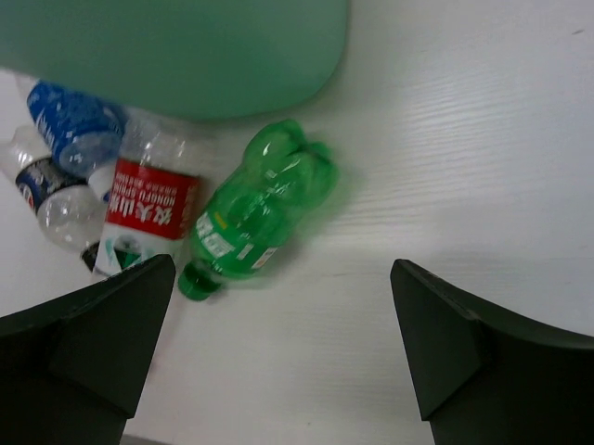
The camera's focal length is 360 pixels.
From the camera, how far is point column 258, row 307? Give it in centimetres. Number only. 29.7
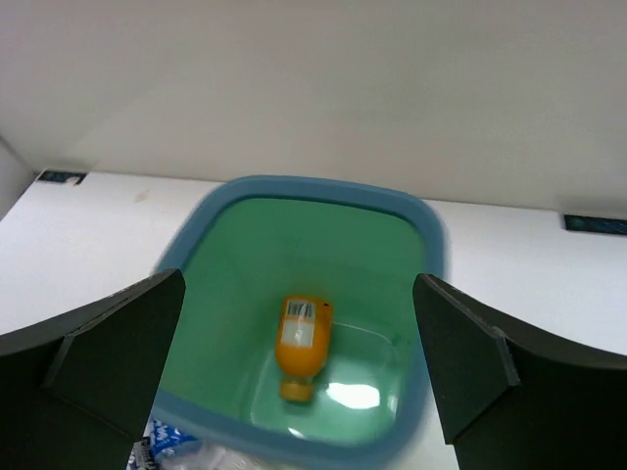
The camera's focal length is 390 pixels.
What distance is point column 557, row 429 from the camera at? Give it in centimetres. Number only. 6.3
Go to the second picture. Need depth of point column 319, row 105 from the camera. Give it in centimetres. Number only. 52.6
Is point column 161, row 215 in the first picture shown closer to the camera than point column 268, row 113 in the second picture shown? yes
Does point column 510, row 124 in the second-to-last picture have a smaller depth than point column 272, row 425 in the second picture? yes
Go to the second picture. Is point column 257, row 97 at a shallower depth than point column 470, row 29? no
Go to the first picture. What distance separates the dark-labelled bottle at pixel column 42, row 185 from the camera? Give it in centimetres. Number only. 32.6
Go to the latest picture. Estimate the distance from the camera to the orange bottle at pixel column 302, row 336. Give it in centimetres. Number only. 45.0
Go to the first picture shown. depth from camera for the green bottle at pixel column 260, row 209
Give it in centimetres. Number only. 23.0
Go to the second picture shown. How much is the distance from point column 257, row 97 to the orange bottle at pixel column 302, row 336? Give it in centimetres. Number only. 33.1
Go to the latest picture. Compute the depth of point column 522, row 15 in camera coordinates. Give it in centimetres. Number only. 39.5
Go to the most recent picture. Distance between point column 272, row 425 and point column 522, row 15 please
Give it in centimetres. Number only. 52.8
